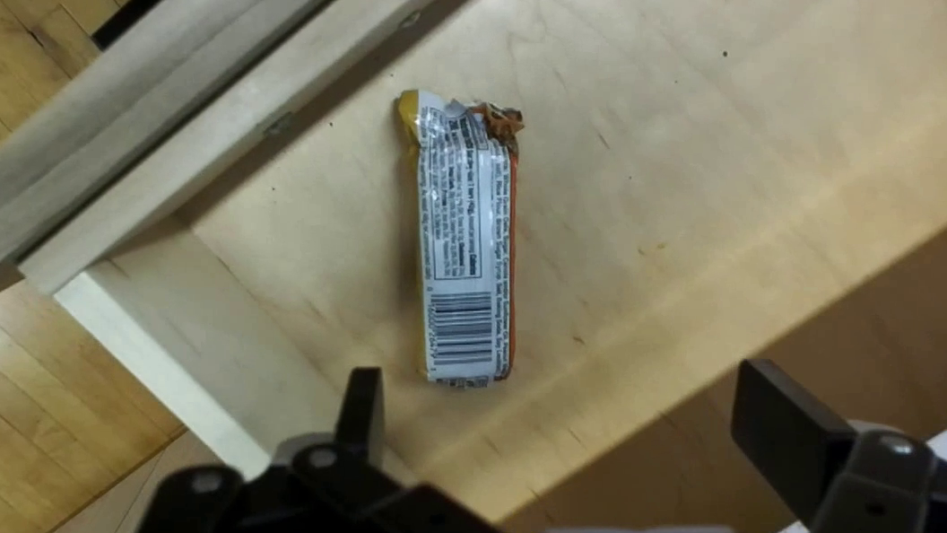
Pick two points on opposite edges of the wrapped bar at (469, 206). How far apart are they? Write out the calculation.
Physical size ≈ 11.8 cm
Edges: (458, 102), (489, 384)
Size in the image = √((489 - 458)² + (384 - 102)²) = 284 px
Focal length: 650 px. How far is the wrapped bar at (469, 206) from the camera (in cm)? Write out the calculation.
Depth = focal length · physical size / size in the image = 650 · 11.8 / 284 = 27.0 cm
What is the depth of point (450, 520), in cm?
9.0
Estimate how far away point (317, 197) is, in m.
0.275
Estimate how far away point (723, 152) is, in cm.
28.1
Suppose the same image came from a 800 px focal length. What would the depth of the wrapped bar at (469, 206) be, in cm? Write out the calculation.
Depth = focal length · physical size / size in the image = 800 · 11.8 / 284 = 33.2 cm
